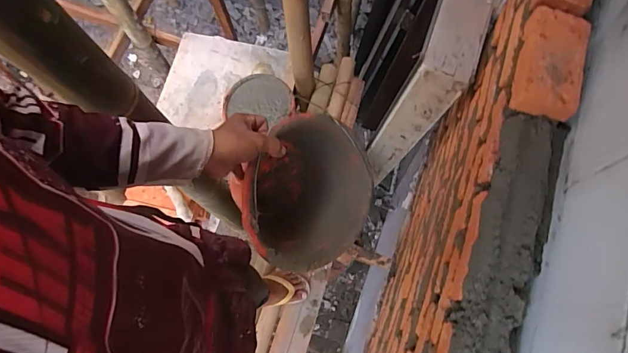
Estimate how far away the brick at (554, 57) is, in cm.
74.7
